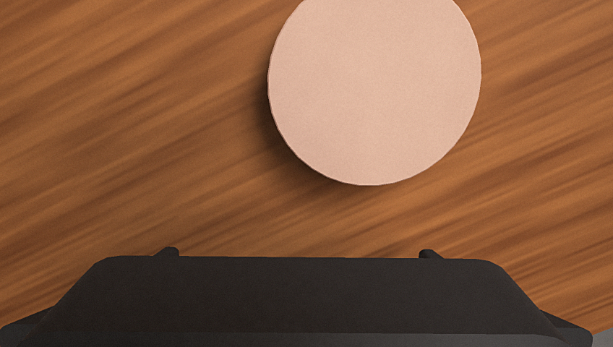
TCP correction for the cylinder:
right 0.8 in; up 2.0 in
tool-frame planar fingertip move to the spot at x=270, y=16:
left 0.3 in; up 2.7 in
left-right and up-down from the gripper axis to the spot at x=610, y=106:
right 4.1 in; up 1.6 in
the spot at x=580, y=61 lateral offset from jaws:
right 3.6 in
